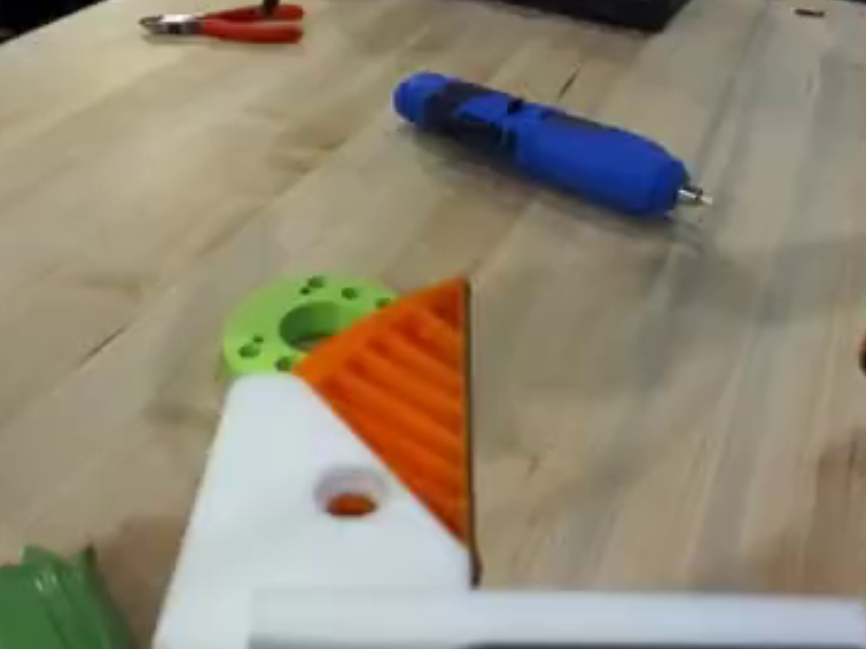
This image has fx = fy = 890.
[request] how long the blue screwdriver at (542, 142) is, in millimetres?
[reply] Approximately 215 mm.
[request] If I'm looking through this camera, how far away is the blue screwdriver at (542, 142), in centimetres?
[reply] Approximately 54.1 cm.
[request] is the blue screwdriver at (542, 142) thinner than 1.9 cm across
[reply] No.
